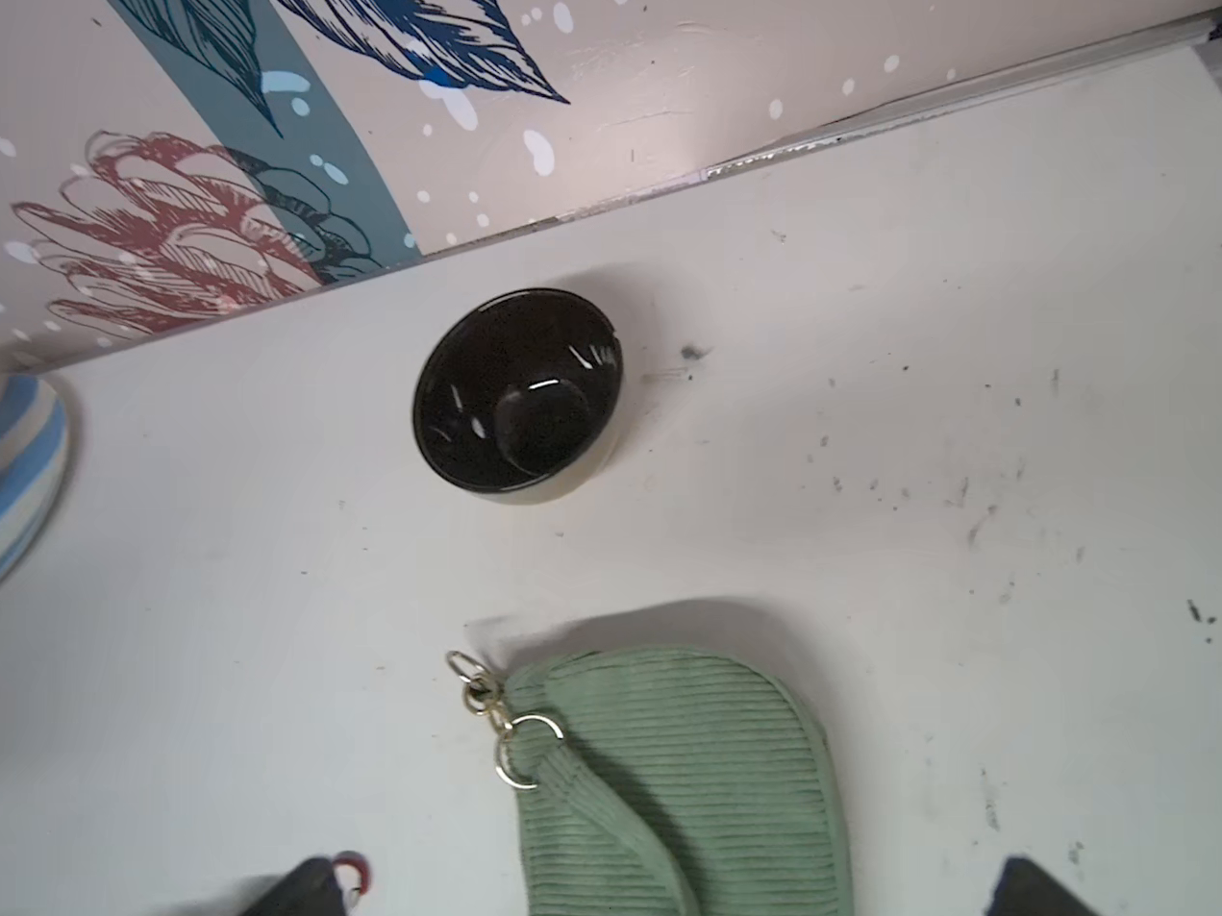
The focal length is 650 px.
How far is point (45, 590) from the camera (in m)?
0.427
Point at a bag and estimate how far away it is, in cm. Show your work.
Pixel: (699, 853)
Edge pixels: (524, 877), (851, 877)
Apparent size = 851 - 524 = 327 px
Real size ≈ 14.4 cm
Distance = focal length * real size / apparent size = 650 * 14.4 / 327 = 28.6 cm
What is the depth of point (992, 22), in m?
0.416
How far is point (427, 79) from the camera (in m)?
0.411
